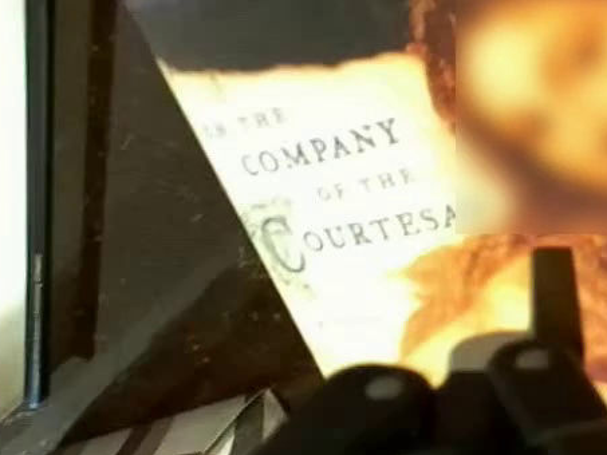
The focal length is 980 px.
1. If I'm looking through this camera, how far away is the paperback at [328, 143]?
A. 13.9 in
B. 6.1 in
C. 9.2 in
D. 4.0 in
C.
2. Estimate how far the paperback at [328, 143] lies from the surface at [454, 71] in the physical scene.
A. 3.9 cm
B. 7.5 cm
A.
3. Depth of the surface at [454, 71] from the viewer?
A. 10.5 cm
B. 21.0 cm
B.
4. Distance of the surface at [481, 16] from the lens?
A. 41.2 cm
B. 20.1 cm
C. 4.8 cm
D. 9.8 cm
B.
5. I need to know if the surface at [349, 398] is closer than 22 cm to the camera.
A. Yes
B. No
A.
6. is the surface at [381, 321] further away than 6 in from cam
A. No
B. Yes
B.
